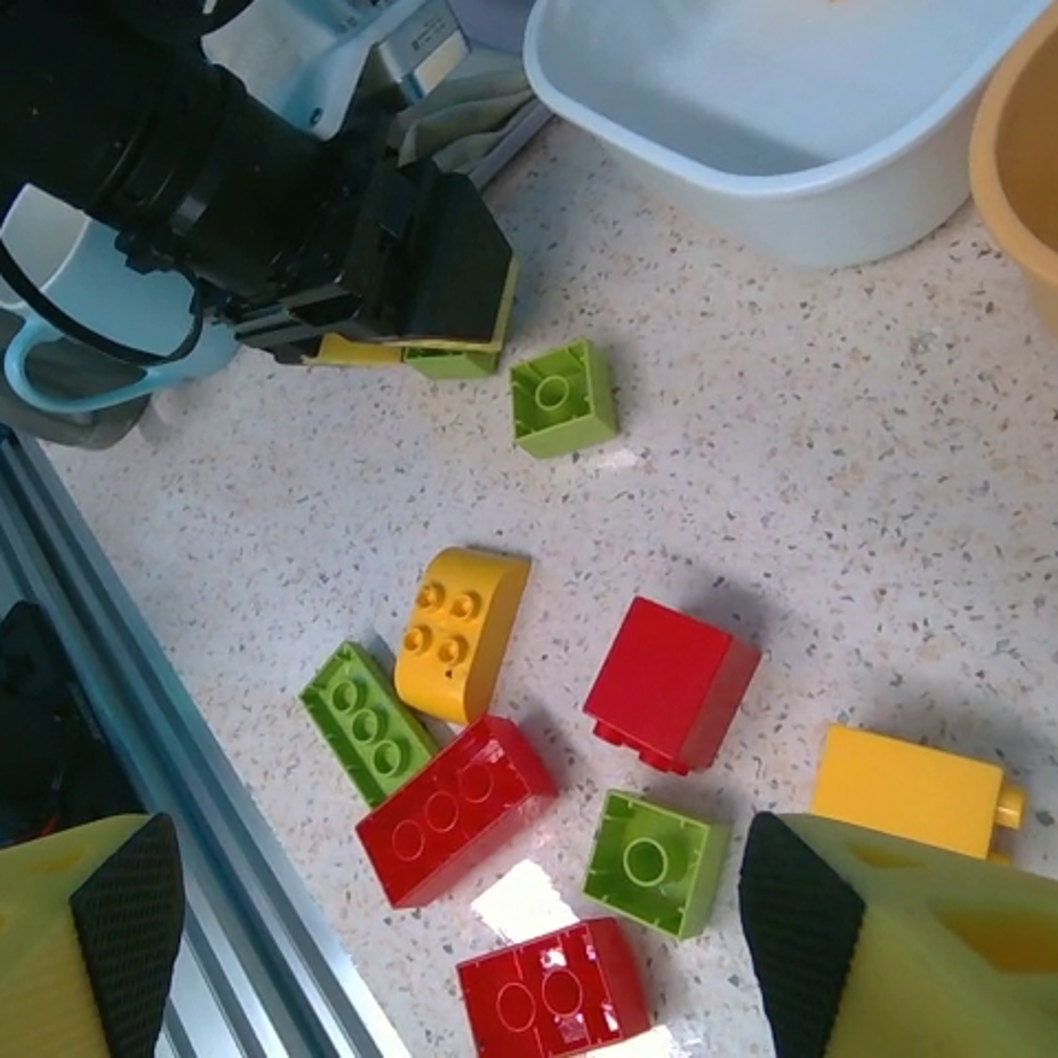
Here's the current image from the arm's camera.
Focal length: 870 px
the long red brick at (450, 810) breadth	3.5 centimeters.
length of the long red brick at (450, 810)	6.8 centimeters.
object width the round-topped yellow brick at (461, 631)	3.6 centimeters.
distance camera to the red block	24.2 centimeters.
nearer item, the long green brick at (369, 719) vs the long red brick at (450, 810)	The long red brick.
